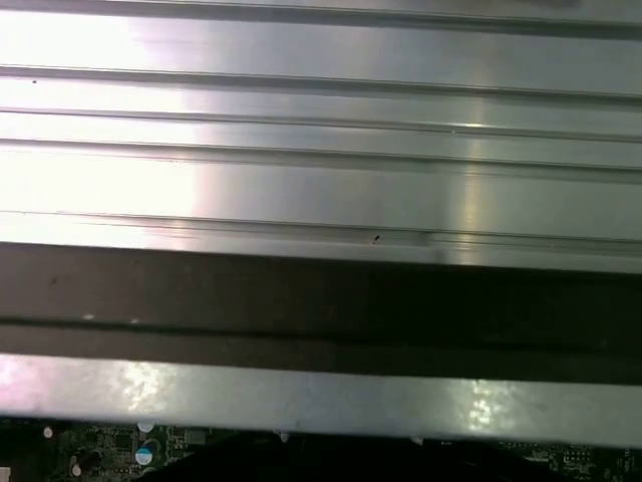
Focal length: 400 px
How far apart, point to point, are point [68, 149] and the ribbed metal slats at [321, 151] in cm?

13.6

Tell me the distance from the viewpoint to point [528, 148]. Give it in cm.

20.7

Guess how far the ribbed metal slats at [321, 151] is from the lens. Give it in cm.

21.0

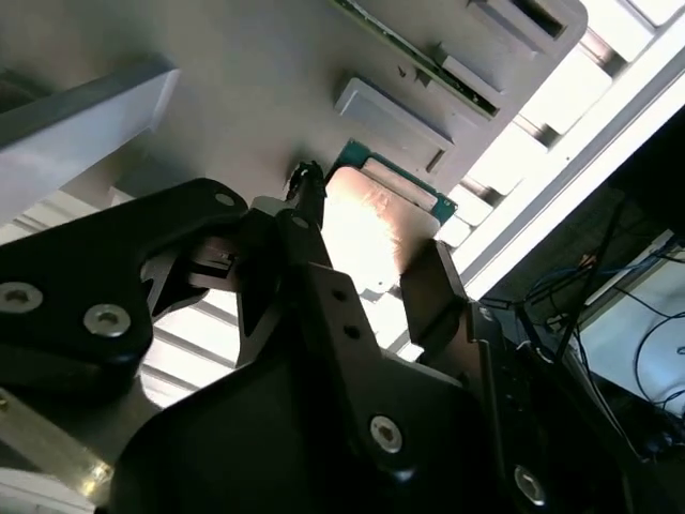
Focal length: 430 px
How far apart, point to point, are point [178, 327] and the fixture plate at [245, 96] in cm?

16.6

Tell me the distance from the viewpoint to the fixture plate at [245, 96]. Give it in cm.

19.7

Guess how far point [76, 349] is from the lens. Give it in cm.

6.1

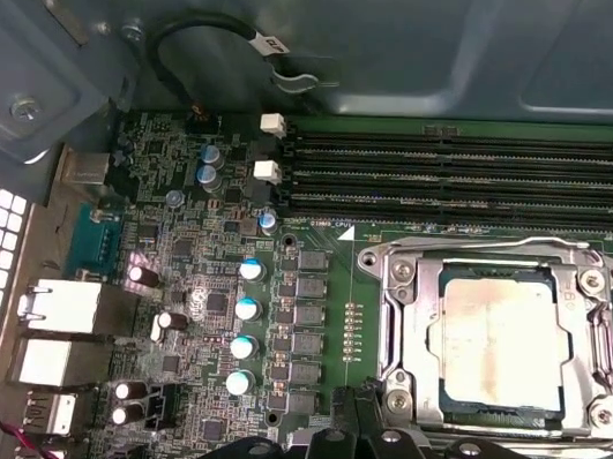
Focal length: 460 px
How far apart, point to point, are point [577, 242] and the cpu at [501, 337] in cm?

4.9

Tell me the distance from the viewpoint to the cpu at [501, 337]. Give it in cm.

15.9

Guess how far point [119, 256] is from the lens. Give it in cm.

19.1

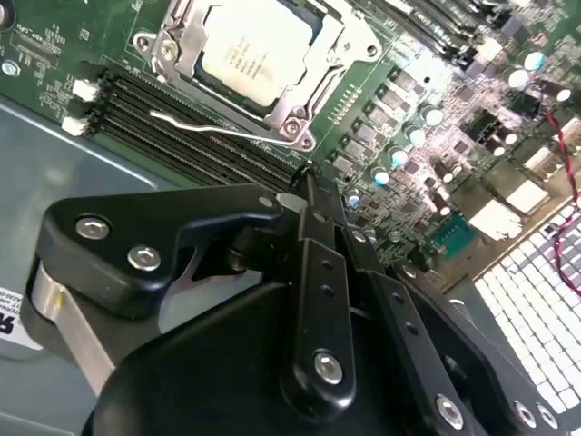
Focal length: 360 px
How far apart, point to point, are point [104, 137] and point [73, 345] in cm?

15.1

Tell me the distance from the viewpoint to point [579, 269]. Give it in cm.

15.7

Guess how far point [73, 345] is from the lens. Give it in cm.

7.3

